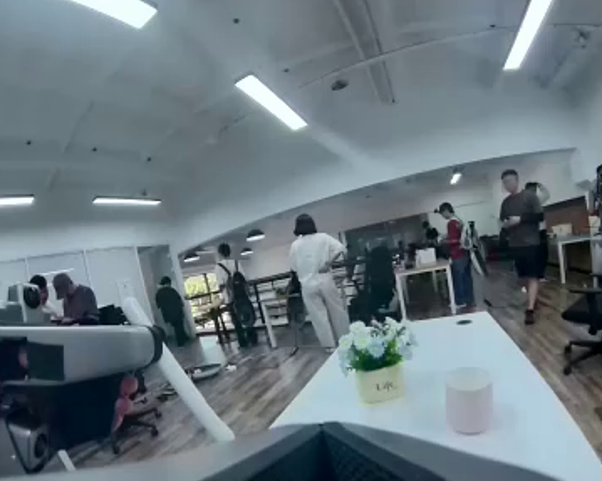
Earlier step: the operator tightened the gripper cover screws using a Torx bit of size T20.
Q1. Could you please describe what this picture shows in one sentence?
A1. It shows a busy open workspace with several people standing around, and a white table in the foreground holding a small pot of flowers and a pale pink cylindrical object.

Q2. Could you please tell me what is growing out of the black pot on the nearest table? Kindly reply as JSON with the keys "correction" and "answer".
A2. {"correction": "The pot is pale yellow, not black.", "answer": "Light-coloured flowers with green leaves"}

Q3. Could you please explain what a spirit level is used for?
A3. A spirit level is used to check whether a surface is perfectly horizontal or vertical.

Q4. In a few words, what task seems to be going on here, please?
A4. Unclear, perhaps handling tabletop items

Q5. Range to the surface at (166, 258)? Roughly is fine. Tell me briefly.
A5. The estimated depth of the surface at (166, 258) from the camera is 18 feet.

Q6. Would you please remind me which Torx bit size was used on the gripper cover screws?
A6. A T20 Torx bit was used on the gripper cover screws.

